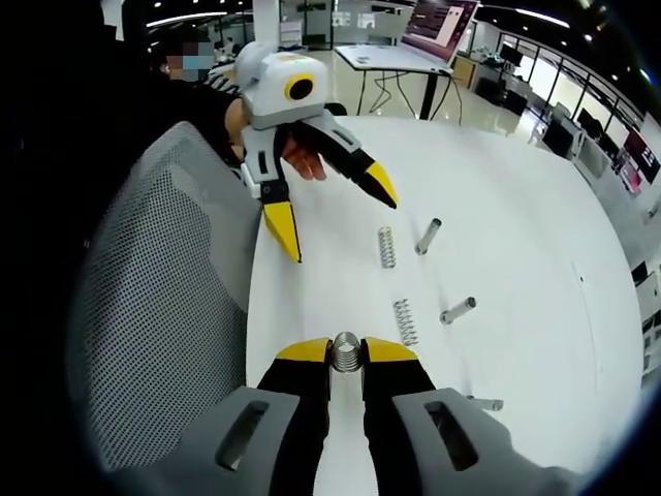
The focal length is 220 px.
depth from camera for the point at 227,207
I need it in cm. Just the number. 27.2
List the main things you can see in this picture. Springs, metal pins, two grippers, white table, mesh chair, monitor
What's the straight distance from the point at 357,426 over to the point at 405,258 (cm)? Just the number. 20.1
Is the point at 500,208 or is the small coiled metal spring at pixel 346,354 the farther one from the camera? point at 500,208
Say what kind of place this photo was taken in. It looks like a large, open office with desks, monitors and ceiling lights.
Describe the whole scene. A gripper with yellow-tipped fingers holds a coiled metal spring over a white table, where more springs and small metal cylinders lie. A second yellow-tipped gripper, with a person's hand at it, reaches in from the upper left beside a grey mesh surface. Behind the table is an office with desks and screens.
I need the actual distance from the point at 188,149 to the small coiled metal spring at pixel 346,354, not the on-screen one. I need it in cm. Just the number. 26.1
